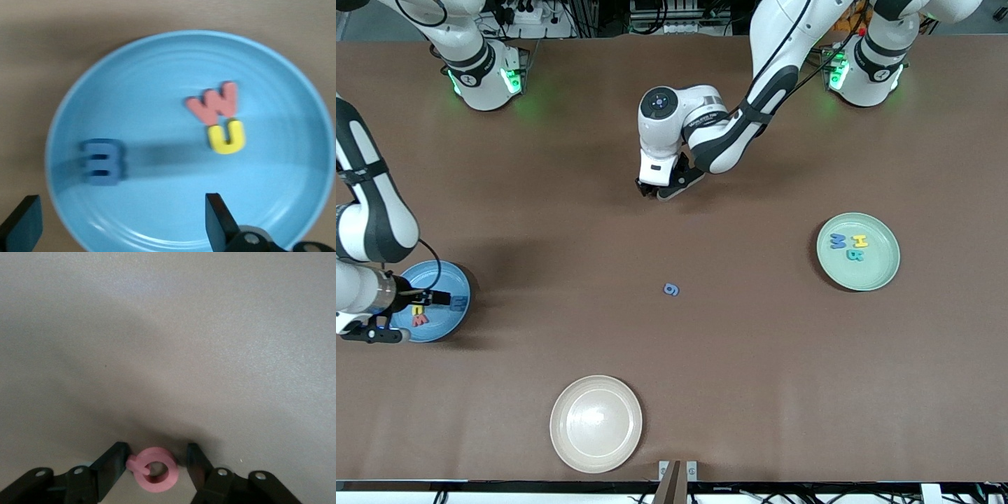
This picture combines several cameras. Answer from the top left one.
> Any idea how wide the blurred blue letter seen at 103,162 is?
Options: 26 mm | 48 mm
26 mm
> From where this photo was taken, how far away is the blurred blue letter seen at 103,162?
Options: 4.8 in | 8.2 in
8.2 in
